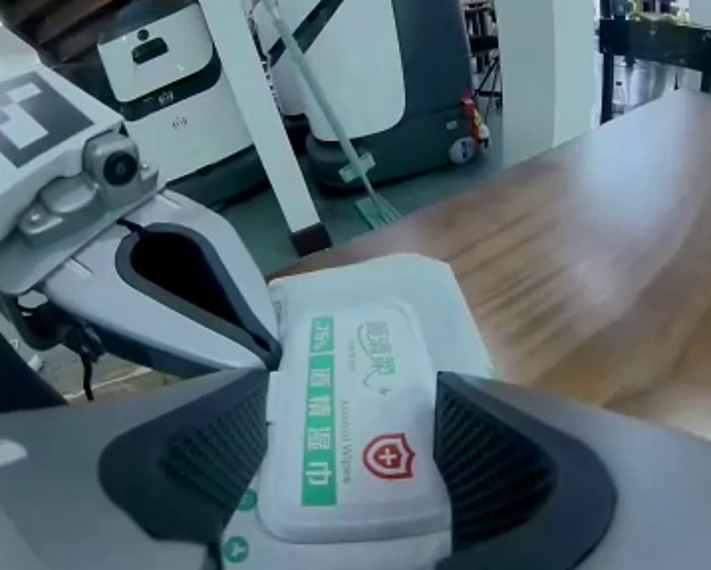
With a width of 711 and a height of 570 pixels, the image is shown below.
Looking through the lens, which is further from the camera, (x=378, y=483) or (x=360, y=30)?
(x=360, y=30)

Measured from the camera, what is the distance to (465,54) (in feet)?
2.892

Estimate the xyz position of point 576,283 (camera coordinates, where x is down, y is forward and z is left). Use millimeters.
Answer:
(4, 181, -153)

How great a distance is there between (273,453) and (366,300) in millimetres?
86

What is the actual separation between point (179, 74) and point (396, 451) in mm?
1499

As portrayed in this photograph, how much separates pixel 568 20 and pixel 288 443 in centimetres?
105.6

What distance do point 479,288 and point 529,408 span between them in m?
0.142

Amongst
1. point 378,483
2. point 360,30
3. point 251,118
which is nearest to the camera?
point 378,483

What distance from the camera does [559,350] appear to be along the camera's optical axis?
158 millimetres

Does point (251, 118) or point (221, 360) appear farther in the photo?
point (251, 118)

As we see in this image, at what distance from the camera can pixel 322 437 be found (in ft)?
0.369

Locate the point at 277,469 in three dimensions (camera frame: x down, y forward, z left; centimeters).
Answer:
(7.8, 11.8, 3.2)

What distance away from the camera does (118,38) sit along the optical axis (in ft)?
2.555

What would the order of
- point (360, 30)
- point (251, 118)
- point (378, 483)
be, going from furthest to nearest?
1. point (360, 30)
2. point (251, 118)
3. point (378, 483)

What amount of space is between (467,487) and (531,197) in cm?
25.9

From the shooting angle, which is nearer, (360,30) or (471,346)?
(471,346)

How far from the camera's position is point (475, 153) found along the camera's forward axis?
115.4 centimetres

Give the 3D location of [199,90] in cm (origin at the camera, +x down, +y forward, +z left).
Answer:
(-83.2, 104.2, 69.9)

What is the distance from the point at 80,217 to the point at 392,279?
0.533 feet

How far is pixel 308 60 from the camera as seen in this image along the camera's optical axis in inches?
33.29

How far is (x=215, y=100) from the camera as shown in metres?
1.094

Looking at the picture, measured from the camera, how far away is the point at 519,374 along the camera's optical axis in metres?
0.157

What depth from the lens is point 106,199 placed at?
11.6 cm
